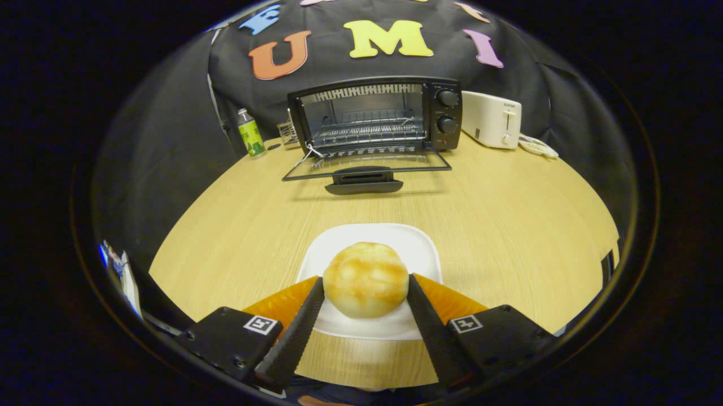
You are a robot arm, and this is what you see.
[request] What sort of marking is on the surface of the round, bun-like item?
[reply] Golden-brown patches
[request] how far is it the dark handle at pixel (x=364, y=181) to the white pop-up toaster at pixel (x=491, y=119)
(in mm) No need to be exact. Number only.
[reply] 341
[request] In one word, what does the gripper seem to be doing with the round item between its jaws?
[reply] Grasping
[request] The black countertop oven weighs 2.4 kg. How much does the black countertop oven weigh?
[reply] The black countertop oven weighs 2.4 kg.
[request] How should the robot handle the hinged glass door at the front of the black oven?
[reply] Hold it by its handle and swing it gently, without pressing on the glass.
